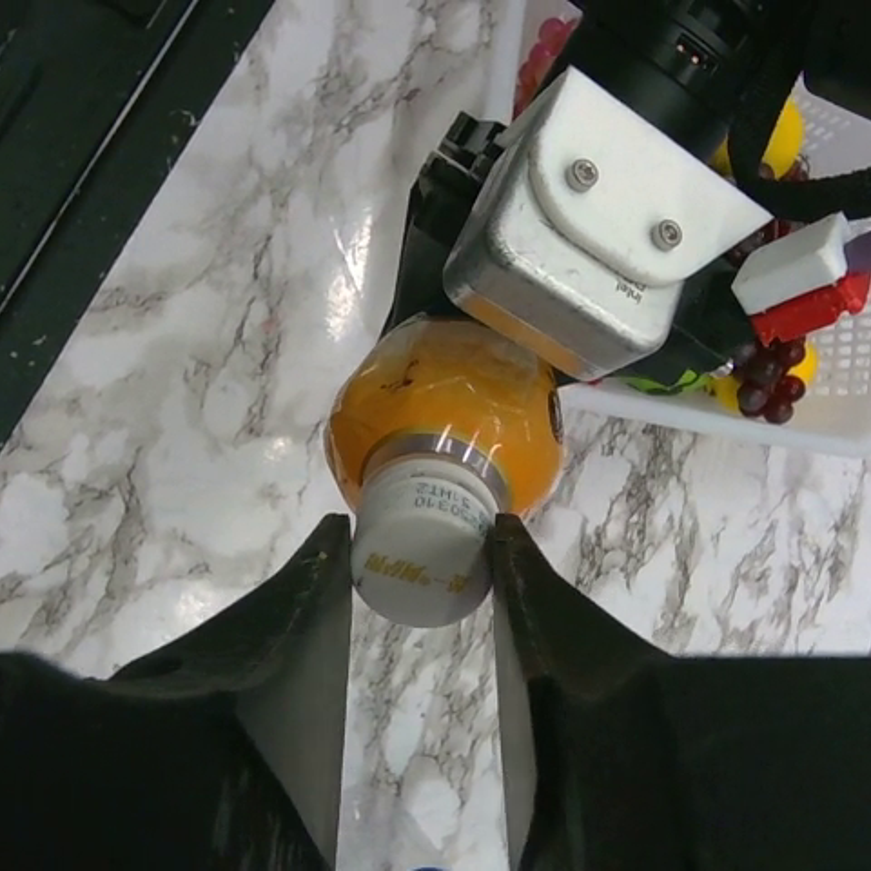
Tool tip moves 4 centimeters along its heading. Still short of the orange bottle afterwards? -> no
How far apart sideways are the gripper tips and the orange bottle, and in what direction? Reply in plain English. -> 0.4 centimeters to the right or so.
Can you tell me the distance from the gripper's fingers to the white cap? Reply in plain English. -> I'd put it at 1.5 centimeters.
